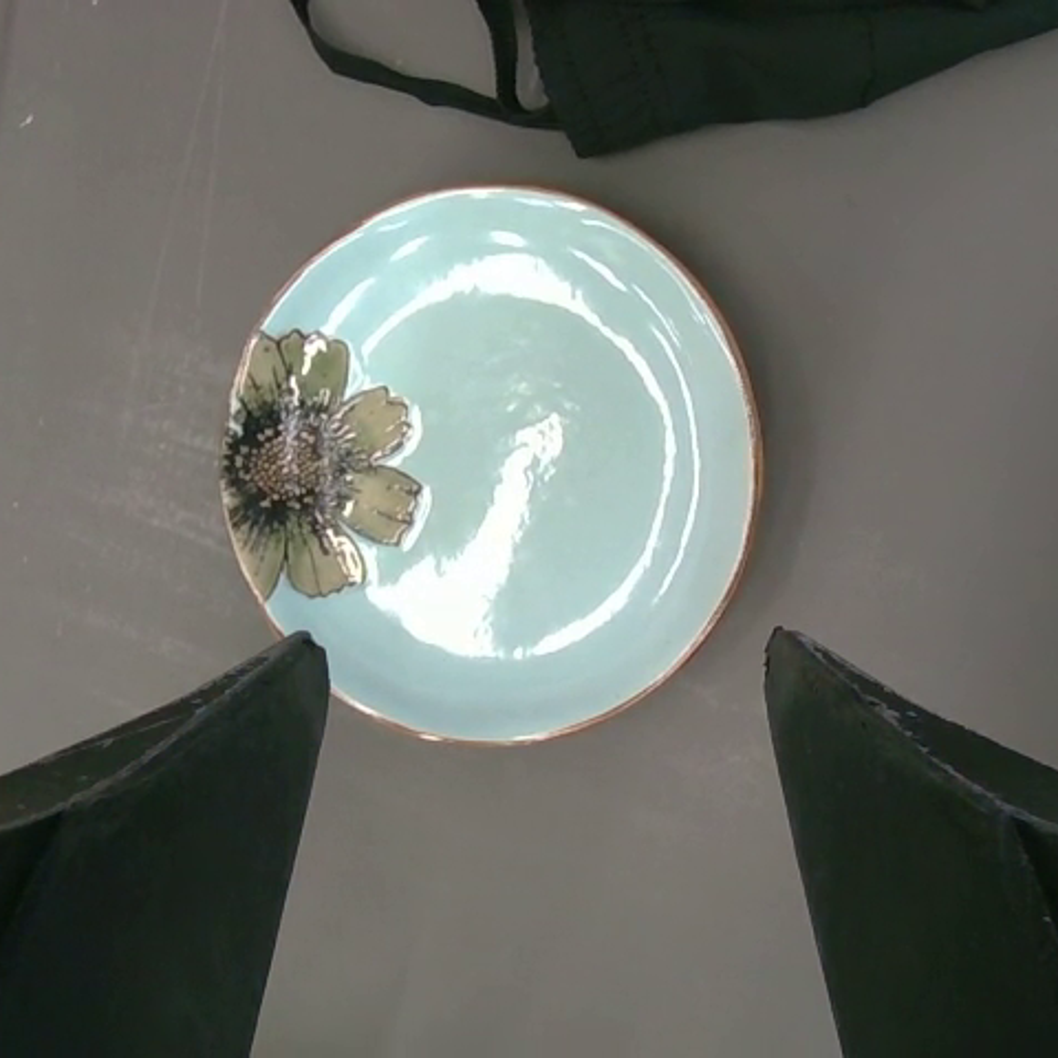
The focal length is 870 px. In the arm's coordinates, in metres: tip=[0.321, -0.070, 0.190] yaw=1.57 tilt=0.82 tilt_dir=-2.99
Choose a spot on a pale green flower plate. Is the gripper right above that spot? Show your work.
Pale green flower plate: at (494, 457)
Where the gripper would land: (625, 563)
Gap right in the picture ≈ -0.048 m
Gap up in the picture ≈ 0.038 m
Picture right, in the arm's axes = (cos(yaw), sin(yaw)) = (cos(1.57), sin(1.57)) = (0.001, 1.000)
Picture up, in the arm's axes = (-sin(yaw), cos(yaw)) = (-1.000, 0.001)
Move = gap right * picture right + gap up * picture up = -0.048 * (0.001, 1.000) + 0.038 * (-1.000, 0.001) = (-0.038, -0.048) m
Target = tip + move = (0.321, -0.070) + (-0.038, -0.048) = (0.283, -0.118) m
Distance to move = sqrt((-0.038)^2 + (-0.048)^2) = 0.061 m
Lined up (within 0.02 m)? 0.061 >= 0.02, so no
